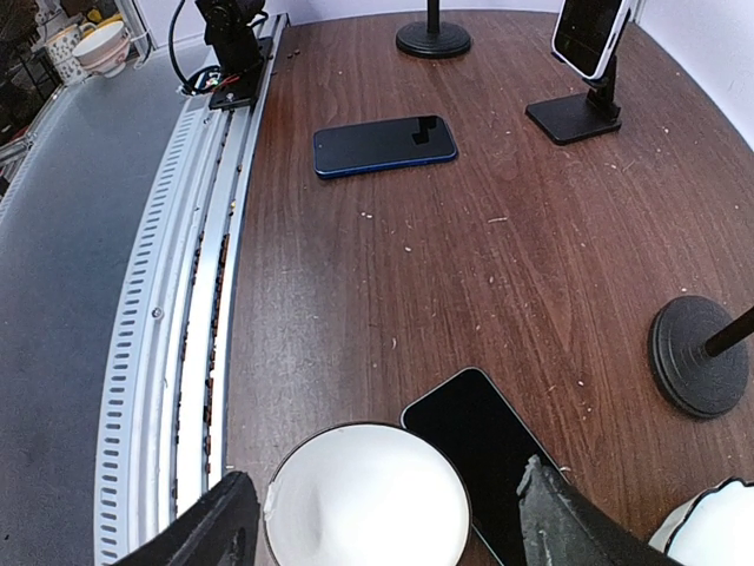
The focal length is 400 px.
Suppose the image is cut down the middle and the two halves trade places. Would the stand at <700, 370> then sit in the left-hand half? yes
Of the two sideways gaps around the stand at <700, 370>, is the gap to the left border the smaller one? no
